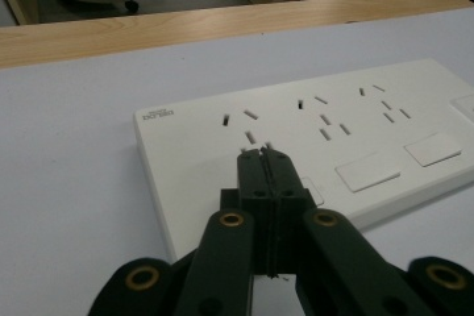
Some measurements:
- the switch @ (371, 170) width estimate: 1.4 cm.
